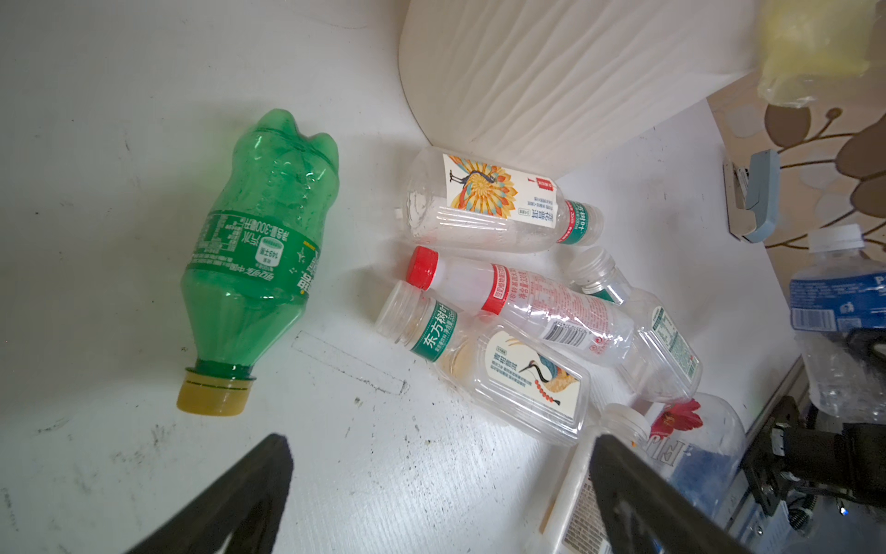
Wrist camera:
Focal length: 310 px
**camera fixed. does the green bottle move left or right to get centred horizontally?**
right

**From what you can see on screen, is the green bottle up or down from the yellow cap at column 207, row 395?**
up

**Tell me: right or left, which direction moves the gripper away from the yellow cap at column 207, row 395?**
right

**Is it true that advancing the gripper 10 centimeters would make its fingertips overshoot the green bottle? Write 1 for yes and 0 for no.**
1

